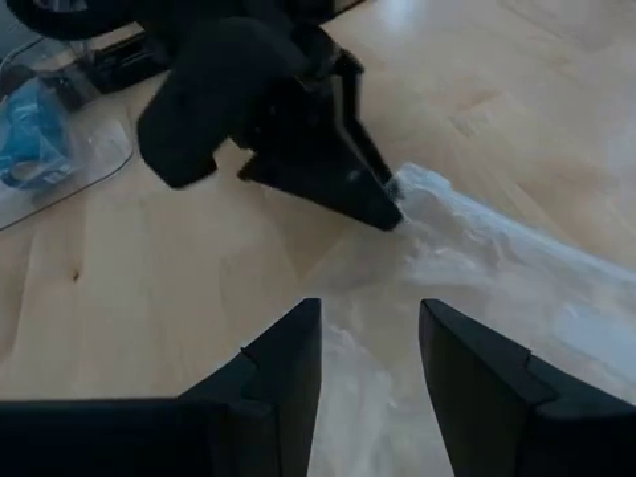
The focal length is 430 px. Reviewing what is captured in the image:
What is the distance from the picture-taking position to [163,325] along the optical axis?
237mm

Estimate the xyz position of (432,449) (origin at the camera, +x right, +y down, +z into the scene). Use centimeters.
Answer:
(4.4, 8.2, 16.3)

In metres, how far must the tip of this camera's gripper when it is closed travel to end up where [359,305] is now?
0.10

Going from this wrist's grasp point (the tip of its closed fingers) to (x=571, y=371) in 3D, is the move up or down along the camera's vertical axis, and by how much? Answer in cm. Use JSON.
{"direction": "down", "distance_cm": 3.4}

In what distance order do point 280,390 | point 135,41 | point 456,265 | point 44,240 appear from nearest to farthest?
point 280,390, point 456,265, point 44,240, point 135,41

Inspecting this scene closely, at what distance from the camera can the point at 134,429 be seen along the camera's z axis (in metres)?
0.04

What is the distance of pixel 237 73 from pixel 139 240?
189 millimetres

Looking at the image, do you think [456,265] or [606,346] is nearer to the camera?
[606,346]

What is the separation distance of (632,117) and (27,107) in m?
0.45

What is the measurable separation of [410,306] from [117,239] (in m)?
0.21

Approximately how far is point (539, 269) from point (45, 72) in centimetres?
47.5

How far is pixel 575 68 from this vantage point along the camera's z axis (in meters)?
0.28

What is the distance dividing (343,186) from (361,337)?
0.235 feet

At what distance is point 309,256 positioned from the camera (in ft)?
0.79

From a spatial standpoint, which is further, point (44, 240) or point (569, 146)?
point (44, 240)

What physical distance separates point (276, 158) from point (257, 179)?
0.045 feet

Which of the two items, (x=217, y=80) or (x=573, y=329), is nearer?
(x=217, y=80)

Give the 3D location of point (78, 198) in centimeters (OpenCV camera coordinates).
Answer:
(-18.8, -3.2, 34.0)

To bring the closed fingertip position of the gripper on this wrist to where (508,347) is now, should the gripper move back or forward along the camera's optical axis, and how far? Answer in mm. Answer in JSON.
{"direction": "back", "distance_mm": 34}

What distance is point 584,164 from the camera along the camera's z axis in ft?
0.75

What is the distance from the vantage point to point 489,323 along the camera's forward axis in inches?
7.41

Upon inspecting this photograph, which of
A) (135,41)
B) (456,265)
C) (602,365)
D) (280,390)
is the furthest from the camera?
(135,41)

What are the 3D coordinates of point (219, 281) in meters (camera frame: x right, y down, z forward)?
(-0.056, 0.025, 0.246)

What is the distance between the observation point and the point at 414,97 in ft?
1.01

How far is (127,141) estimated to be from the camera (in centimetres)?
37.5

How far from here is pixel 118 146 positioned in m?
0.37

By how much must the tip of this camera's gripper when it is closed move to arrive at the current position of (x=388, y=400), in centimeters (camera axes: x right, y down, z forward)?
(1.7, 4.9, 7.0)
